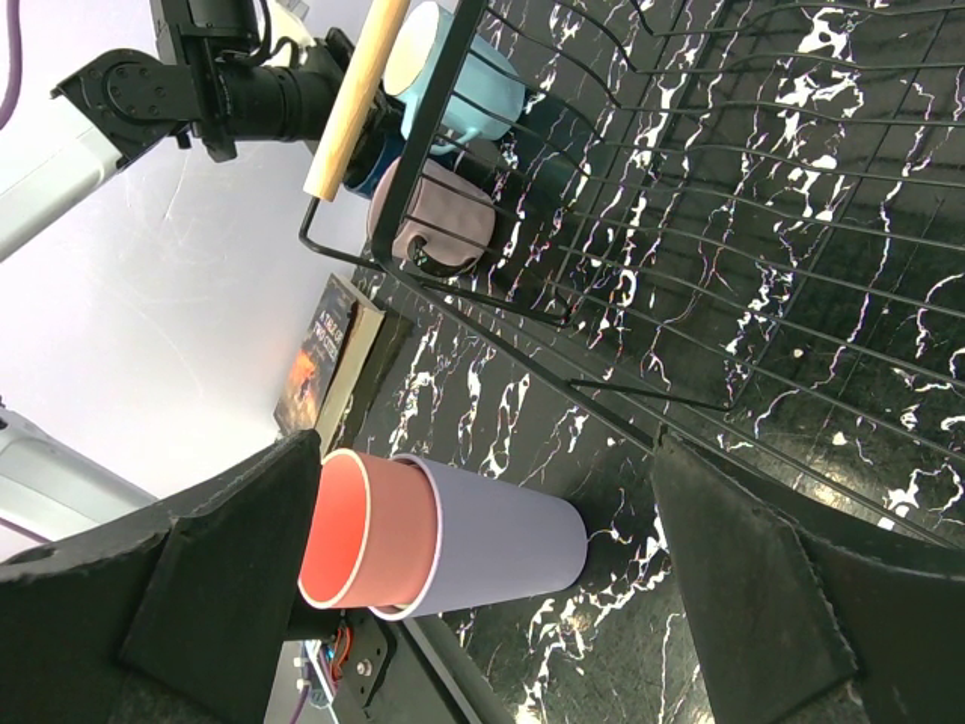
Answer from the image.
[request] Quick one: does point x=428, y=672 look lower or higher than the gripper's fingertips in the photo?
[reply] Point x=428, y=672 is lower in the photo.
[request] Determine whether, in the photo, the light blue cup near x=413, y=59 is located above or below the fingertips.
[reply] In the photo, the light blue cup near x=413, y=59 is above the fingertips.
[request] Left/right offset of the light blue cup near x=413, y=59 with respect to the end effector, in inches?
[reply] From here, 2.3in left.
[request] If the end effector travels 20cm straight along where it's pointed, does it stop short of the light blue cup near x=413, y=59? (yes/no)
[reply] Yes.
